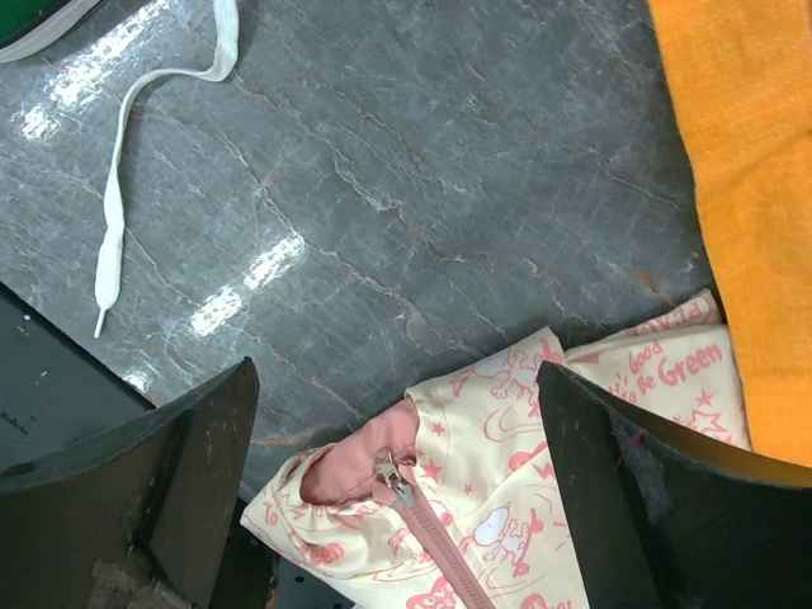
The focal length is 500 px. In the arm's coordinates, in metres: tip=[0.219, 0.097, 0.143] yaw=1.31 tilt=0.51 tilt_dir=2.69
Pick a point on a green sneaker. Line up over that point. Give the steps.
Green sneaker: pixel (32, 24)
Spot straight below the gripper: (374, 257)
Gap right in the image ~ -0.135 m
Gap up in the image ~ 0.109 m
Image right, in the arm's axes = (cos(yaw), sin(yaw)) = (cos(1.31), sin(1.31)) = (0.258, 0.966)
Image up, in the arm's axes = (-sin(yaw), cos(yaw)) = (-0.966, 0.258)
Move = gap right * image right + gap up * image up = -0.135 * (0.258, 0.966) + 0.109 * (-0.966, 0.258) = (-0.140, -0.102) m
Target = tip + move = (0.219, 0.097) + (-0.140, -0.102) = (0.079, -0.005) m
Distance to move = sqrt((-0.140)**2 + (-0.102)**2) = 0.173 m
Lined up before moving (within 0.02 m)? 0.173 >= 0.02, so no
